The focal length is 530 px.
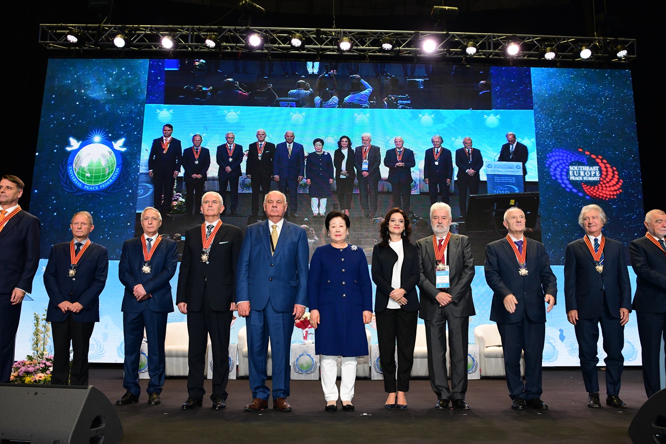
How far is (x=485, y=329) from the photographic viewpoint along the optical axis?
21.7 ft

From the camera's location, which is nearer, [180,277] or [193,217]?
[180,277]

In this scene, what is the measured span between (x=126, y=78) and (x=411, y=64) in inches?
169

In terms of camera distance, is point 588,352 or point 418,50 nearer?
point 588,352

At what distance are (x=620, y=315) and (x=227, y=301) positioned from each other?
3.08m

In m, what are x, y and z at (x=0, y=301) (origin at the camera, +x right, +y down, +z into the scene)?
(-2.53, 0.61, 4.07)

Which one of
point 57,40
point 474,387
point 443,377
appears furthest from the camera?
point 57,40

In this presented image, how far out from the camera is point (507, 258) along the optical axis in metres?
4.19

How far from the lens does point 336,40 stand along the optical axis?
25.6ft

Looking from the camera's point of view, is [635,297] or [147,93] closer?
[635,297]

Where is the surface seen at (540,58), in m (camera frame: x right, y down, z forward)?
(3.10, -2.44, 7.87)

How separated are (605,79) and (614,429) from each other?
6456 mm

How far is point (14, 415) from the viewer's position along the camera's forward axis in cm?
231

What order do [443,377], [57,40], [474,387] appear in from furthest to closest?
[57,40]
[474,387]
[443,377]

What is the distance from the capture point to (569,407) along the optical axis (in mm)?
4053

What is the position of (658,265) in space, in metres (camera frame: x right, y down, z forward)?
(2.58, 0.34, 4.15)

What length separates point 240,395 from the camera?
15.5 feet

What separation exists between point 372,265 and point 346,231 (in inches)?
13.6

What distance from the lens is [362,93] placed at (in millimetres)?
8053

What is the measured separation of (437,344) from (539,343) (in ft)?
2.63

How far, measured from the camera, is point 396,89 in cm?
804

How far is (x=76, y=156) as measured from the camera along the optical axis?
306 inches

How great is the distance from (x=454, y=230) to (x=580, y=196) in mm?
1946
